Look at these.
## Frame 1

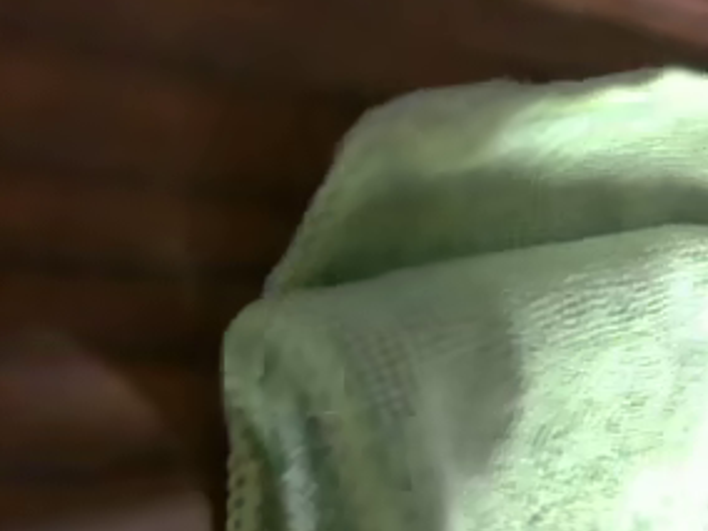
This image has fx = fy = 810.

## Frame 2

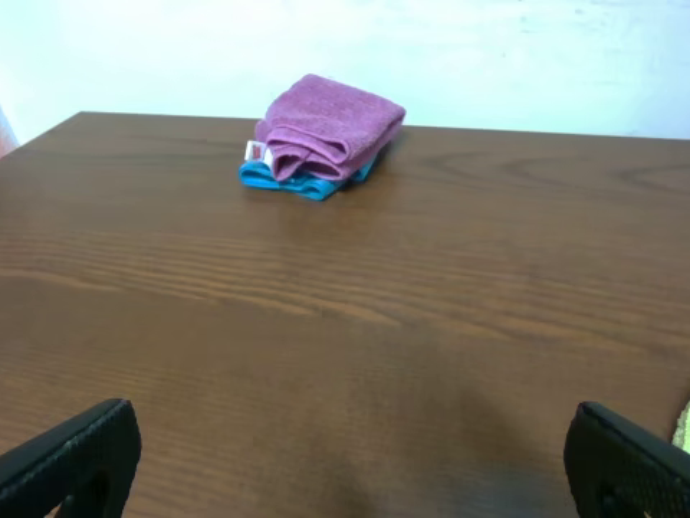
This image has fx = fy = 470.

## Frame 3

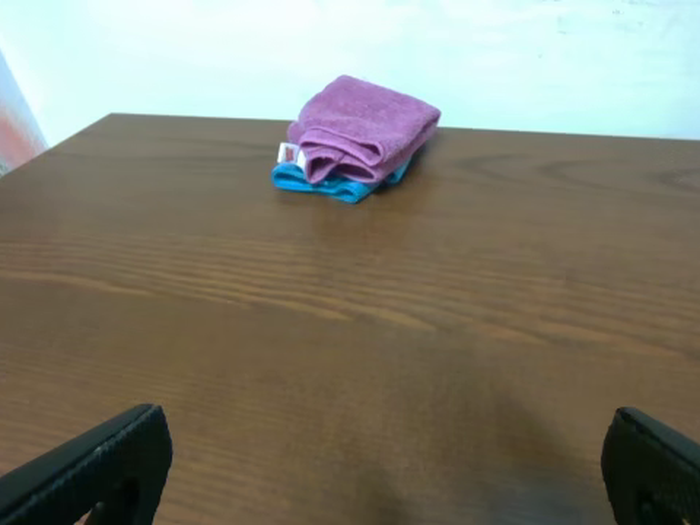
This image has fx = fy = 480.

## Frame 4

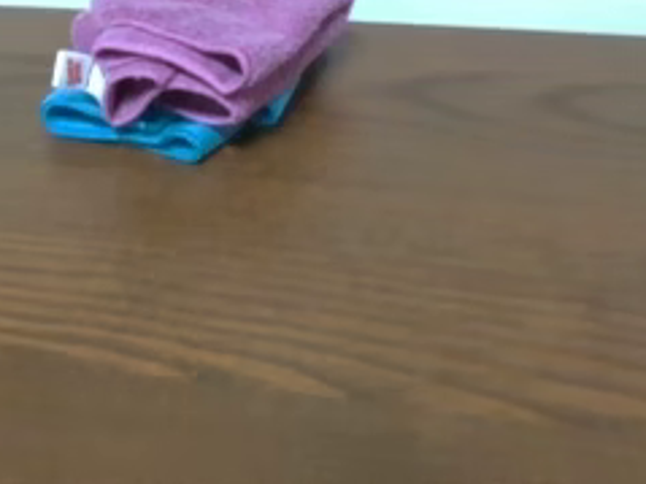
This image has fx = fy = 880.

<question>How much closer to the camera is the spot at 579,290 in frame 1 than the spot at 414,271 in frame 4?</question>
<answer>11.0 in</answer>
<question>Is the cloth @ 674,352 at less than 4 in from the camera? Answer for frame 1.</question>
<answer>No</answer>
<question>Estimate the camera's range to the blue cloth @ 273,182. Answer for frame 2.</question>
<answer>About 18.8 in</answer>
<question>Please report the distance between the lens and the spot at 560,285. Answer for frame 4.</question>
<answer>About 15.1 in</answer>
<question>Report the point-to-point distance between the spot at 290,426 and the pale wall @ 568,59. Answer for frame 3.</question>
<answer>About 20.2 in</answer>
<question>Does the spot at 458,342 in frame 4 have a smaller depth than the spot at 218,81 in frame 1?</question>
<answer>No</answer>
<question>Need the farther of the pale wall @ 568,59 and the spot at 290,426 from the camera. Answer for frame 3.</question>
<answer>The pale wall @ 568,59</answer>
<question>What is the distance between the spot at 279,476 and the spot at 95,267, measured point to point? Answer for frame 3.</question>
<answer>About 10.5 in</answer>
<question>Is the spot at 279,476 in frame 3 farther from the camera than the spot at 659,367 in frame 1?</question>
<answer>Yes</answer>
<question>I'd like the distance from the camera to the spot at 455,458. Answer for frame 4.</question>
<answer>About 12.1 in</answer>
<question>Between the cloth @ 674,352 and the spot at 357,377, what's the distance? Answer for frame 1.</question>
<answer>About 2.5 in</answer>
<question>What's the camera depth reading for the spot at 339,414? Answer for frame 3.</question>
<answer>About 11.0 in</answer>
